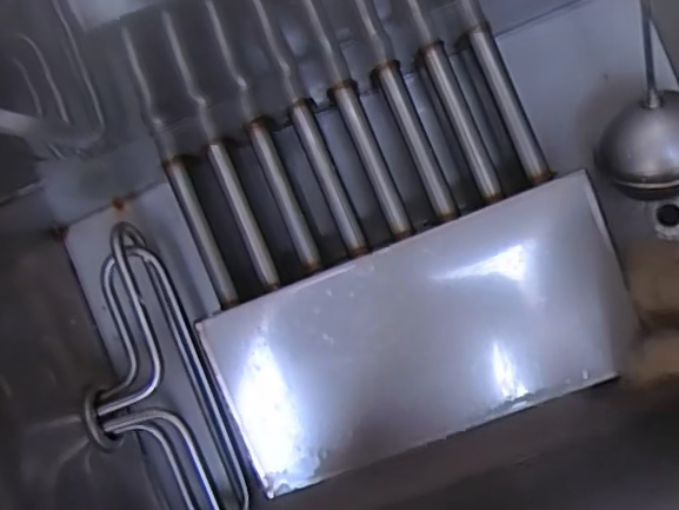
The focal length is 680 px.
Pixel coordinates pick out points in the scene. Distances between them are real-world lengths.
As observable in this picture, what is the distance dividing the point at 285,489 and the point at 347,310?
16.4 cm

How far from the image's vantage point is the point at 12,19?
63.9 centimetres

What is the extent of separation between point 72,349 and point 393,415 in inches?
12.31

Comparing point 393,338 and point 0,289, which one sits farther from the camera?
point 0,289

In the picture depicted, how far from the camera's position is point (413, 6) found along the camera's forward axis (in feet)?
1.861

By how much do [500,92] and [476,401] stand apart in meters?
0.255

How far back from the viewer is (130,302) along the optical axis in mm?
615

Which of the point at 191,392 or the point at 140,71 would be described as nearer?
the point at 140,71

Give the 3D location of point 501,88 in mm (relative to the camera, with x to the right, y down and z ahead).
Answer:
(133, -136, 557)

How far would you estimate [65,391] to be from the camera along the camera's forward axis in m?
0.627

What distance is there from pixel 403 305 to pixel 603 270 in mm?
160

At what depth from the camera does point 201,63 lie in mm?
578

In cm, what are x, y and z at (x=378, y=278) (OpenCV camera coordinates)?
(3.2, 1.9, 55.8)

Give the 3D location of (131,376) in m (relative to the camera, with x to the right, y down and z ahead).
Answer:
(-0.195, 0.113, 0.633)

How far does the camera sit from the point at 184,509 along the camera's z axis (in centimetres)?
65.3

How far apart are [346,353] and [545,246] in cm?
18.4

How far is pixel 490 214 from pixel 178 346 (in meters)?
0.315

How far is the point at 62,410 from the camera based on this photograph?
614mm

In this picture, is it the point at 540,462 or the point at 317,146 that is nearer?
the point at 317,146

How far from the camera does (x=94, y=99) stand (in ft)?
2.054

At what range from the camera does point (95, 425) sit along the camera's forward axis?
60.9cm
